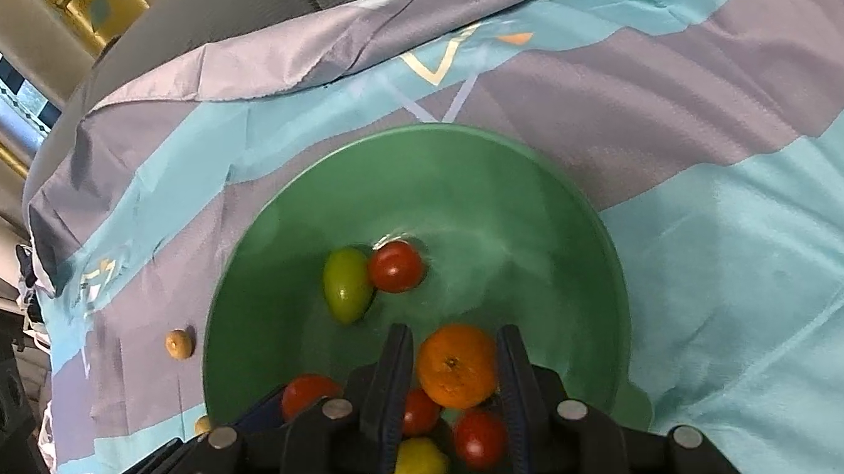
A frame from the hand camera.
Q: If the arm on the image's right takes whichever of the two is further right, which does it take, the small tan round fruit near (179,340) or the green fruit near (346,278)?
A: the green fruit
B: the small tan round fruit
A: A
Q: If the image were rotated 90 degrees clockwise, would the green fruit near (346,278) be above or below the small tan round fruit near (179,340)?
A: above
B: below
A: B
